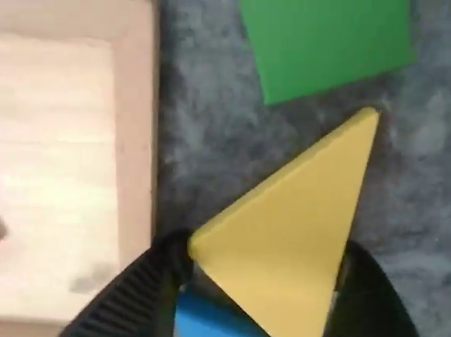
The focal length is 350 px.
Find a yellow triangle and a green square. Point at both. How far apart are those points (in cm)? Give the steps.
Yellow triangle: at (272, 249), depth ≈ 11.6 cm
Green square: at (313, 46), depth ≈ 9.5 cm
Offset in the image plane ≈ 5.9 cm
Depth offset = 11.6 − 9.5 = 2.1 cm
Distance = √(offset in the image plane² + depth offset²) = √(5.9² + 2.1²) = 6.3 cm
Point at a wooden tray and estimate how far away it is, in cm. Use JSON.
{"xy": [69, 65], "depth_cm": 10.8}
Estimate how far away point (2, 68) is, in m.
0.109
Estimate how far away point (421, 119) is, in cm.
11.3
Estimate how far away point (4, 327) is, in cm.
15.1
